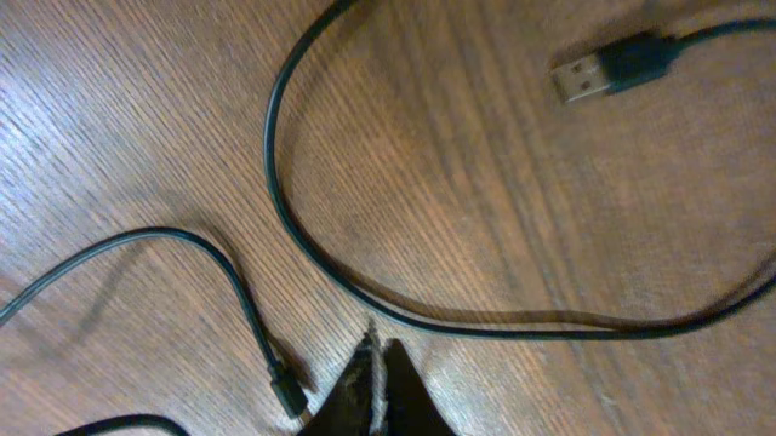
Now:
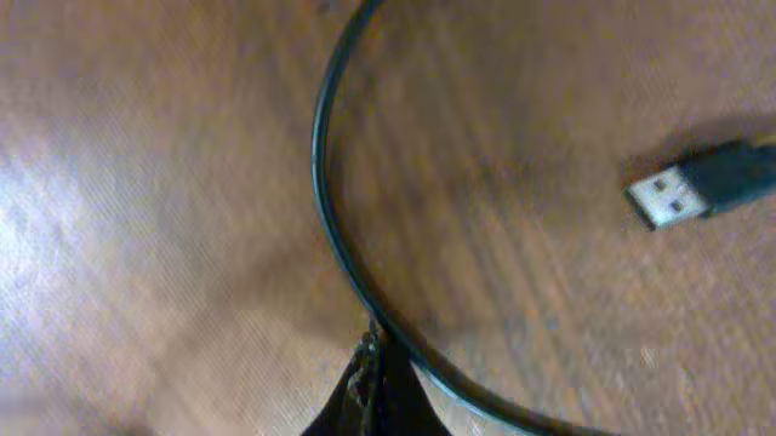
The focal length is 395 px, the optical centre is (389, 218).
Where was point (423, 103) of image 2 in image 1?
out of view
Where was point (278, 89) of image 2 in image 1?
out of view
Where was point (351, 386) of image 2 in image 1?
on the gripper
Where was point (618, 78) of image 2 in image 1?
out of view
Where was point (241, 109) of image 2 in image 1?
out of view
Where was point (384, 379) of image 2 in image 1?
on the gripper
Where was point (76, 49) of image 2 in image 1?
out of view
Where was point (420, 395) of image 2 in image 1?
on the gripper
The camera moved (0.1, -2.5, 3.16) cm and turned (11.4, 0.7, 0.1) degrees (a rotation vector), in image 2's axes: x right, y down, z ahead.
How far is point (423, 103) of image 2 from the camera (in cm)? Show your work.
Match in image 1: out of view, so can't triangulate
Depth by eye ≈ 9.6 cm
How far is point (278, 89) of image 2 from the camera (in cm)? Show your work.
Match in image 1: out of view, so can't triangulate
Depth by eye ≈ 9.4 cm
